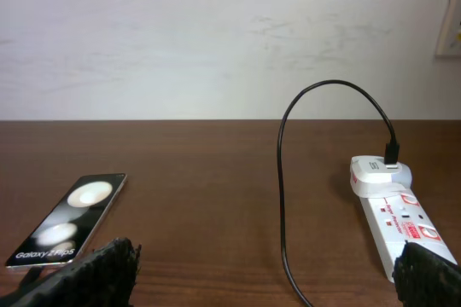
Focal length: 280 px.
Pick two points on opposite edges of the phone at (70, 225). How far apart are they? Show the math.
Physical size ≈ 16.6 cm
Endpoints: (35, 265), (116, 174)
Size in the image = √((116 - 35)² + (265 - 174)²) = 122 px
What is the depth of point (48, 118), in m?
0.64
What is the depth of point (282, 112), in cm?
63.2
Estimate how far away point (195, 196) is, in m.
0.40
